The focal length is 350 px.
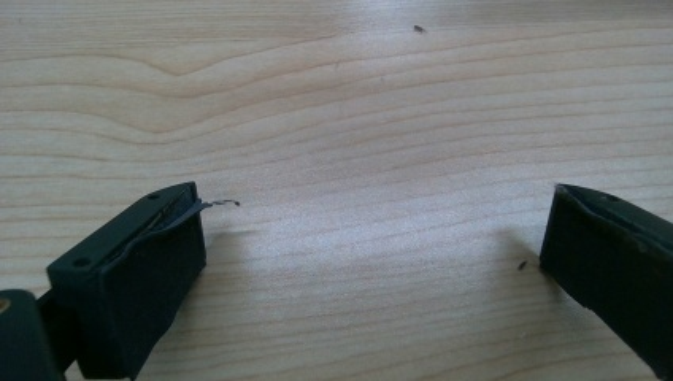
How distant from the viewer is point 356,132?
0.125 m

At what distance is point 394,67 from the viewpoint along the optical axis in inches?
5.38

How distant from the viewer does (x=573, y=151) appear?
121mm

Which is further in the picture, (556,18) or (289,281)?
(556,18)

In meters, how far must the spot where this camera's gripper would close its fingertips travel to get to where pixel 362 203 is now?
0.003

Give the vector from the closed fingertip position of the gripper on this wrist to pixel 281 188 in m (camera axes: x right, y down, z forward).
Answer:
(-0.028, -0.008, 0.003)

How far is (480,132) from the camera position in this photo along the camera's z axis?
12.5cm

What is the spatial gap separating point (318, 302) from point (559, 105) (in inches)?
4.48

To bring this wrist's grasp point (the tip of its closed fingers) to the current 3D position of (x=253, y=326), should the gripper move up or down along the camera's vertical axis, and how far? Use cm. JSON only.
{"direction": "down", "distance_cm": 3.2}

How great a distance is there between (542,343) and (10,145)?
0.618 feet

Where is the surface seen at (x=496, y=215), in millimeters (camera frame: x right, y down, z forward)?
(52, 8, 112)

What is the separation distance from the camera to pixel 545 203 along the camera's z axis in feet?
0.377

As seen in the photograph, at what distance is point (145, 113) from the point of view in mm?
129

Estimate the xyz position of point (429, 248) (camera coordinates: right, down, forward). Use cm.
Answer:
(2.9, 1.8, 10.8)

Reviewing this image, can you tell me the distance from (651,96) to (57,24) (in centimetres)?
24.3

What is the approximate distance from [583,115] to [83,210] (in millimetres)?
179

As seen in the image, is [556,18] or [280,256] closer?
[280,256]

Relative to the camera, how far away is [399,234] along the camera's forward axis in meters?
0.109

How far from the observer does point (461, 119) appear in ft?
0.415

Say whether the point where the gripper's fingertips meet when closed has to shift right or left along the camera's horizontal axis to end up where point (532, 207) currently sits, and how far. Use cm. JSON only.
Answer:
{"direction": "right", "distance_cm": 5.5}

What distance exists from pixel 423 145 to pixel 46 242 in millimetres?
128

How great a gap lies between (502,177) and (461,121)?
25 millimetres

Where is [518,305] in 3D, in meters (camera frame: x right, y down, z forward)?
(0.053, 0.034, 0.100)

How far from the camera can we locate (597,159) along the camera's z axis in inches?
4.70
